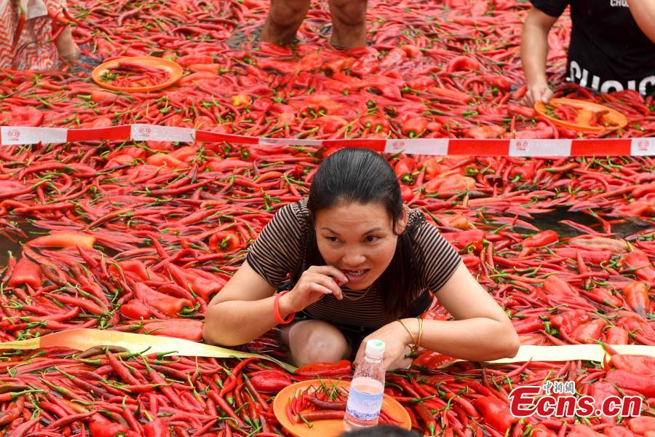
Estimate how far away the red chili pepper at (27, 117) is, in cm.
504.3
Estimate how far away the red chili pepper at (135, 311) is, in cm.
322.9
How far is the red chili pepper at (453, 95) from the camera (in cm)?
570.7
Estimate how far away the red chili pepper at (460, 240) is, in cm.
390.8
